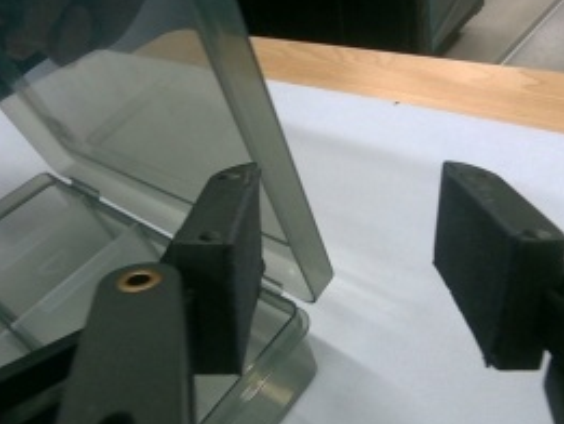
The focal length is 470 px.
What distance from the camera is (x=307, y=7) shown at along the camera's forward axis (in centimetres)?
126.5

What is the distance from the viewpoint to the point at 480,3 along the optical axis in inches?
73.26

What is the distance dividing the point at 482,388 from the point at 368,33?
1.43 m

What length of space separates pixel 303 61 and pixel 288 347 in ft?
1.14

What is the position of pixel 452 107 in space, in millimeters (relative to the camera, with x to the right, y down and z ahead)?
(124, -76, 332)

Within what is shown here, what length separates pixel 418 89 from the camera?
360mm

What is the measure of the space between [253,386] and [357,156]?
0.17 m

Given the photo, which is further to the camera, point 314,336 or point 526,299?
point 314,336

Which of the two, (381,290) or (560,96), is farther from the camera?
(560,96)

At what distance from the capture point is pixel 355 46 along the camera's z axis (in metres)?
1.44

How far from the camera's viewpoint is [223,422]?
0.14 meters

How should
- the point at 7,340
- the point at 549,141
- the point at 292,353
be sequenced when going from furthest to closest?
1. the point at 549,141
2. the point at 7,340
3. the point at 292,353

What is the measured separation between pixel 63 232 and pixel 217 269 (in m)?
0.19

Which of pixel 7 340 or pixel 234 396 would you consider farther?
pixel 7 340

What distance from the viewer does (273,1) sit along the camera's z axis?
4.087 ft

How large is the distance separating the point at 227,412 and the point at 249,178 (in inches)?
3.07

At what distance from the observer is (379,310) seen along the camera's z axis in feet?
0.65

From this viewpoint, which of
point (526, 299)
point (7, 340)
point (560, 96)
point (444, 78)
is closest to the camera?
point (526, 299)

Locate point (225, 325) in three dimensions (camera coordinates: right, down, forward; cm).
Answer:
(-0.9, 1.9, 8.0)

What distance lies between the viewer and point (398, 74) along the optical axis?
385 mm

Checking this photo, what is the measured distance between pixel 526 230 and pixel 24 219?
0.883 feet

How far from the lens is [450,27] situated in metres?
1.65

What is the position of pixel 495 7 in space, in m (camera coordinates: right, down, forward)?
(0.927, -0.886, 1.962)
